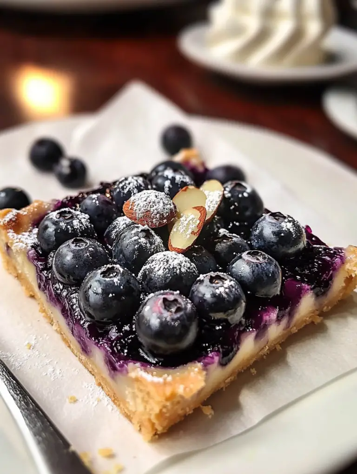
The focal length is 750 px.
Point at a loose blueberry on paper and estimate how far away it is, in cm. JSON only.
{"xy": [45, 154], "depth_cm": 30.1}
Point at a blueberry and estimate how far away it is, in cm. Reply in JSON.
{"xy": [167, 323], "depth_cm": 19.1}
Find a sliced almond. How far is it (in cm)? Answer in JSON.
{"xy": [150, 209], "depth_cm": 22.0}
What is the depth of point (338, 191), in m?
0.29
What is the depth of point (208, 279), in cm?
20.2
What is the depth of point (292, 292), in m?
0.22
